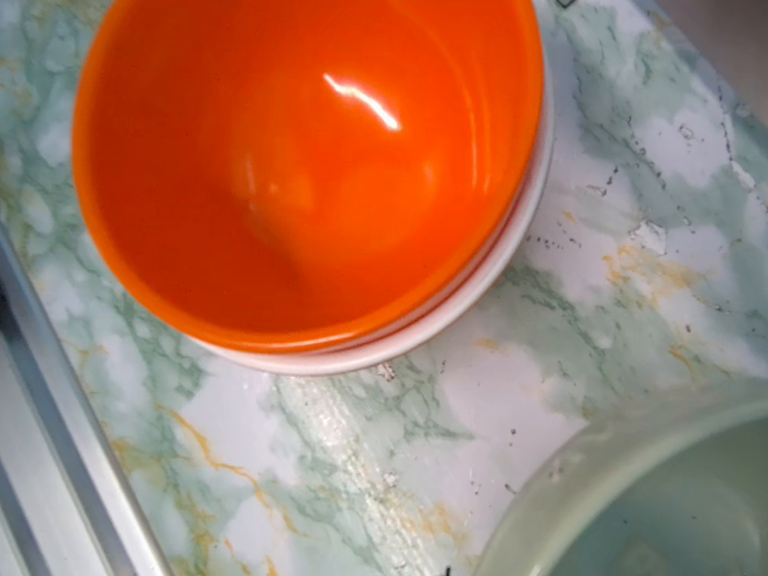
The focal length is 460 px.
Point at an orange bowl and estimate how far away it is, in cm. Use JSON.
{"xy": [312, 88], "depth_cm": 14.2}
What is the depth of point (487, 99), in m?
0.122
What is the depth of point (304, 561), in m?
0.159
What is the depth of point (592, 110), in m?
0.168
